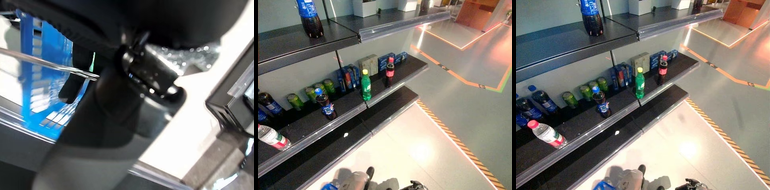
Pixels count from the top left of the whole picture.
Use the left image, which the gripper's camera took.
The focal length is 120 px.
Q1. Tell me: the surface at (223, 172) or the surface at (13, 92), which is nearer the camera?
A1. surface at (13, 92)

Q2. Quick one: the surface at (240, 59) nearer the lens than the surface at (14, 84)?
A2. nope

Q3. Camera distance of the surface at (234, 69)? (in millimeters) Just the number.
A3. 730

